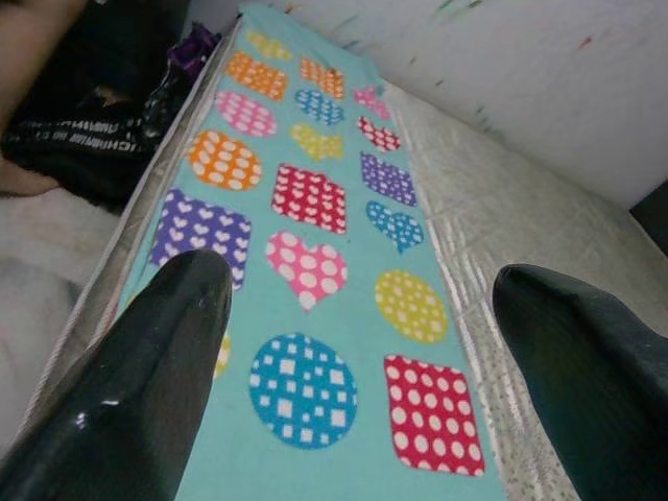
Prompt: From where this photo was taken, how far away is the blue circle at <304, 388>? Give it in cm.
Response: That's 46.6 centimeters.

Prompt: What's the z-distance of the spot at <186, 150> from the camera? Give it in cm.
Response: Roughly 62.3 centimeters.

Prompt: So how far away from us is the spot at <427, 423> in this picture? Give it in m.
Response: 0.518 meters or so.

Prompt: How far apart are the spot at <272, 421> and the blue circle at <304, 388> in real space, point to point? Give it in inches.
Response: approx 2.1 inches

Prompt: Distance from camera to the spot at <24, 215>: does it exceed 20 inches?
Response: Yes

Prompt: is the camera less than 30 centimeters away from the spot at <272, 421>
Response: No

